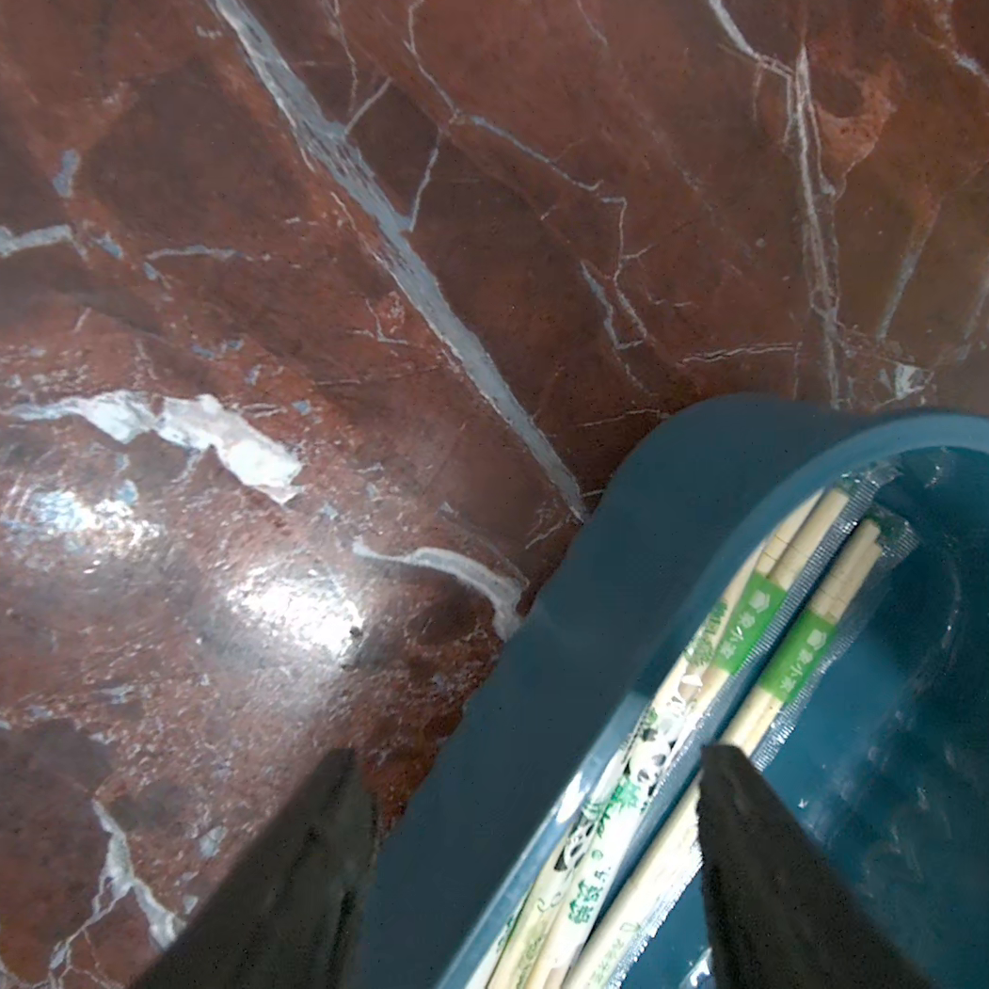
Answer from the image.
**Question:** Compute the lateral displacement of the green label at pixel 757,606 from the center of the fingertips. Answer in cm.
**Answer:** 6.1 centimeters right.

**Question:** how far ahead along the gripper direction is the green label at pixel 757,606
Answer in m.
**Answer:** Roughly 0.069 meters.

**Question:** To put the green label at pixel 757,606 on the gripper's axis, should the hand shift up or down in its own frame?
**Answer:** Down.

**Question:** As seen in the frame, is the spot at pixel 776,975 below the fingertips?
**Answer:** Yes.

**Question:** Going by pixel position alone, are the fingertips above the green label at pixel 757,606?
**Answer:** No.

